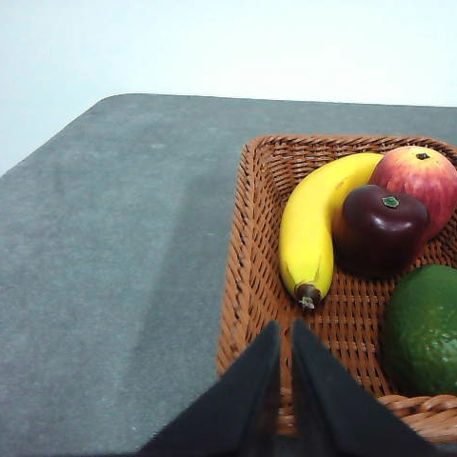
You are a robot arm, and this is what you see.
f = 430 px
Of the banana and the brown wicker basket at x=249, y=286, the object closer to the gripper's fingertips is the brown wicker basket.
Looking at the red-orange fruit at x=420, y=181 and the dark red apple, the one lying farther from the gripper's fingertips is the red-orange fruit.
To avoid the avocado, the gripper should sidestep left.
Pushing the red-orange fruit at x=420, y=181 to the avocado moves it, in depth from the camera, closer
